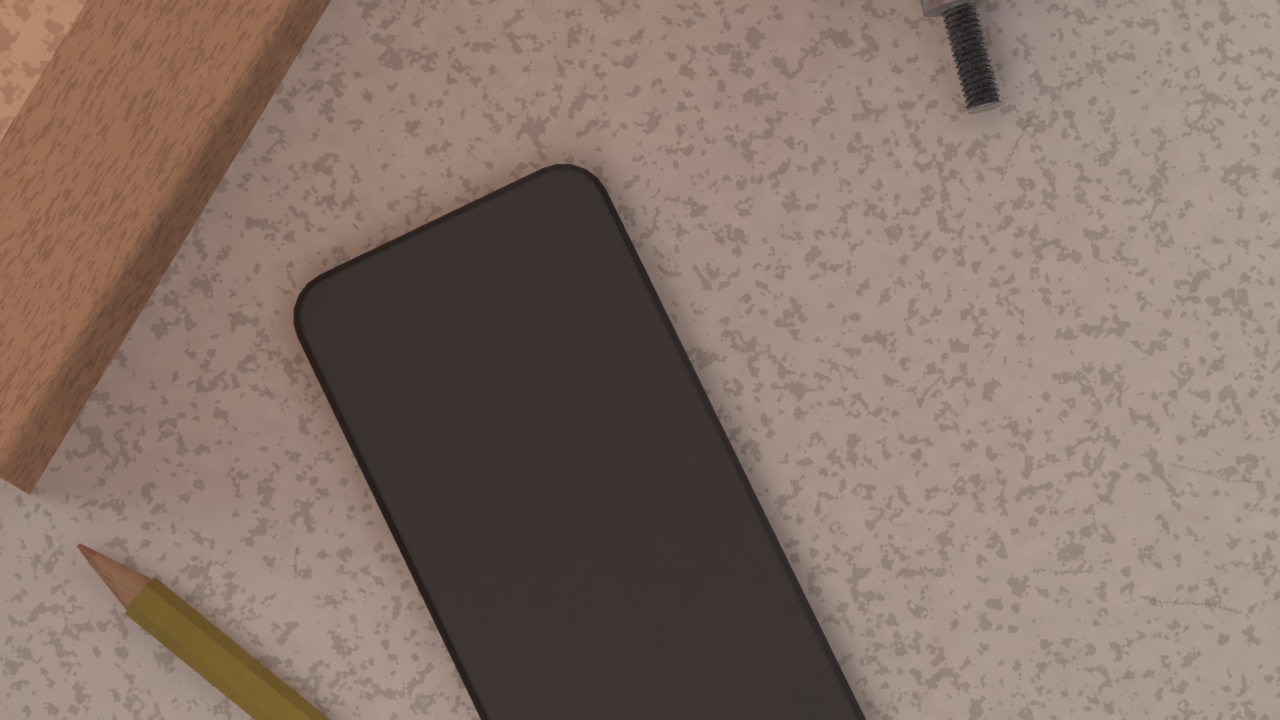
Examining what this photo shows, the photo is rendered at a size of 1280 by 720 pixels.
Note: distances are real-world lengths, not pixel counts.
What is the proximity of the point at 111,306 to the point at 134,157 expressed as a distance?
0.235 ft

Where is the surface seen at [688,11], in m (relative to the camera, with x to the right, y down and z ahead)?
(0.010, -0.075, 0.979)

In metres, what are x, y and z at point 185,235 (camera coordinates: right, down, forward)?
(-0.097, -0.026, 0.970)

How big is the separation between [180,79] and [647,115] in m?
0.140

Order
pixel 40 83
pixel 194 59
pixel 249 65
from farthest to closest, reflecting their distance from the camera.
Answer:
pixel 249 65 → pixel 194 59 → pixel 40 83

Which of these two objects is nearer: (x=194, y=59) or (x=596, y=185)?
(x=194, y=59)

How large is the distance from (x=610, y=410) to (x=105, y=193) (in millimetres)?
143

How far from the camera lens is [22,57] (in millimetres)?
754

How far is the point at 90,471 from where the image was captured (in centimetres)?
96.7

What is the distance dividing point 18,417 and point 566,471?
121 millimetres

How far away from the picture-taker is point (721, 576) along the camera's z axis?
95.6cm

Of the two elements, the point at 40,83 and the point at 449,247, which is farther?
the point at 449,247

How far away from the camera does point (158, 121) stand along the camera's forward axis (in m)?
0.872

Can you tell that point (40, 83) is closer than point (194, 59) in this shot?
Yes

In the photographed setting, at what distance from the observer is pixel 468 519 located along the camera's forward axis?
0.957 meters

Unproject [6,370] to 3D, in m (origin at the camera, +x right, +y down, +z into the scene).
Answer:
(-0.120, 0.002, 0.866)

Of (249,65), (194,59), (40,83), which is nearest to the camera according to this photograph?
(40,83)

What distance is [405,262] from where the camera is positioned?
3.163 ft

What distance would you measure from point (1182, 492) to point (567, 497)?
131 mm

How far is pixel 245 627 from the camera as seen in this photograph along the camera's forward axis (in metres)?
0.963

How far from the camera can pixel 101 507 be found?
966 mm

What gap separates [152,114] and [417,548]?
136 millimetres

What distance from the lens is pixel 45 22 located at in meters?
0.755
